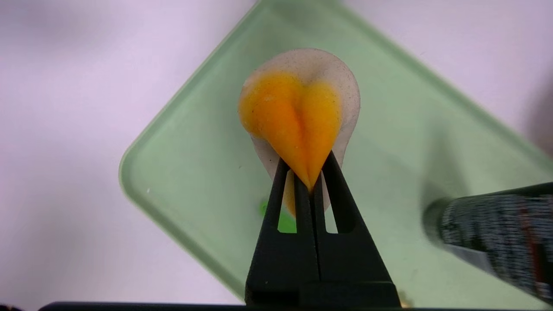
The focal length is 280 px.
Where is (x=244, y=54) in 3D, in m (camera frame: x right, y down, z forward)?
(-0.034, -0.101, 0.274)

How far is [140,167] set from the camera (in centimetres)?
26.5

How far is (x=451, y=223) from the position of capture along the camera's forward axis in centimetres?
21.2

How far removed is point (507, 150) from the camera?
0.845 ft

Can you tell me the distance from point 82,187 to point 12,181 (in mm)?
69

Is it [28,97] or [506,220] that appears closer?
[506,220]

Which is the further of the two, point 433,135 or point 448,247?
point 433,135

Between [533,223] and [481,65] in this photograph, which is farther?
[481,65]

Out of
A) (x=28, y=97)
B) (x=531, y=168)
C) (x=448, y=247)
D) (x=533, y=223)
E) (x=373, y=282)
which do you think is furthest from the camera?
(x=28, y=97)

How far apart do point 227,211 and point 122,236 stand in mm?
102

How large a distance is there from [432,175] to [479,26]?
0.519 feet

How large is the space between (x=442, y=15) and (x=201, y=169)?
28.2 centimetres

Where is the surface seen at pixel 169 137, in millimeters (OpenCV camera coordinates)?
(-105, -19, 267)

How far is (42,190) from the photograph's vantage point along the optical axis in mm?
267

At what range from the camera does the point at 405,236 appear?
252 mm

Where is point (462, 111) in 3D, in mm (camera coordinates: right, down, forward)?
(172, -43, 262)

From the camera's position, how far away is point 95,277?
0.844 ft

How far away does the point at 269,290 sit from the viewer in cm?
5.8

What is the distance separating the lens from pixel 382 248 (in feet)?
0.826

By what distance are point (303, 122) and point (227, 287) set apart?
8.23 inches

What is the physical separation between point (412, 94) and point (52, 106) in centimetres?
35.1

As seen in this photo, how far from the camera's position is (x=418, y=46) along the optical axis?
0.272 meters

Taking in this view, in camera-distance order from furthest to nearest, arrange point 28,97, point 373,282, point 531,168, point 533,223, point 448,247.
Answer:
1. point 28,97
2. point 531,168
3. point 448,247
4. point 533,223
5. point 373,282
